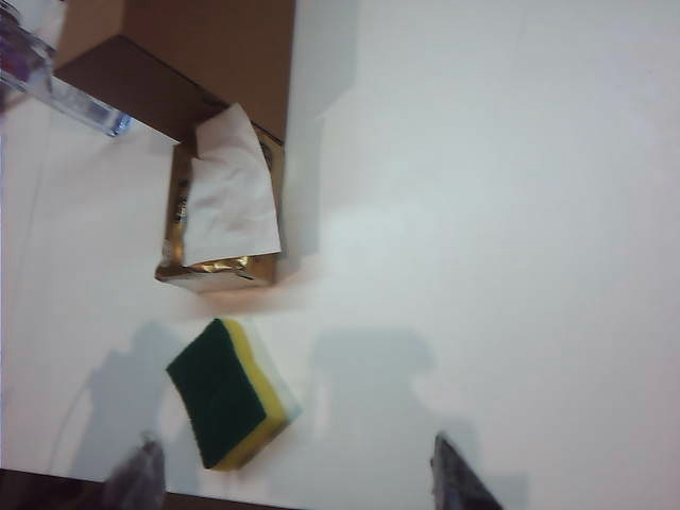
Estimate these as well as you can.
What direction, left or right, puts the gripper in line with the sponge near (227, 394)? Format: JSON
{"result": "left"}
